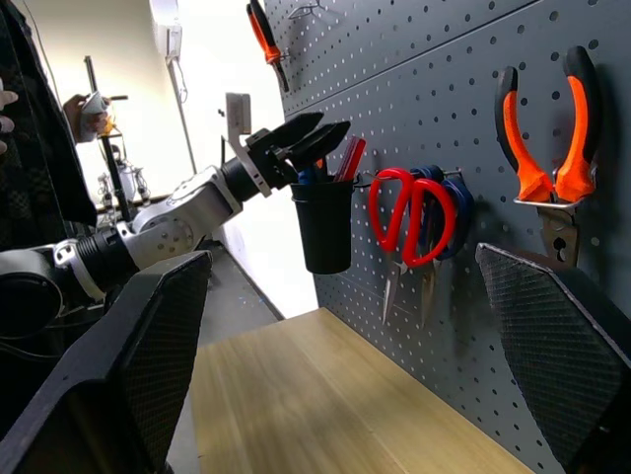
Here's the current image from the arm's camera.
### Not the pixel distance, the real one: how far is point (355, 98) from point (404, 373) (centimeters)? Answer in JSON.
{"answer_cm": 37.6}

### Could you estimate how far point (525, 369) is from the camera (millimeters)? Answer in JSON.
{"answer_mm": 83}

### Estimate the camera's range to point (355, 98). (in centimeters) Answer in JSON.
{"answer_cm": 47.9}

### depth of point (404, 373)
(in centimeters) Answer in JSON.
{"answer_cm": 54.2}

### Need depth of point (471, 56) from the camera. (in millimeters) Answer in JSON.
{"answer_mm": 305}

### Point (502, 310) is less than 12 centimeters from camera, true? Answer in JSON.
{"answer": true}

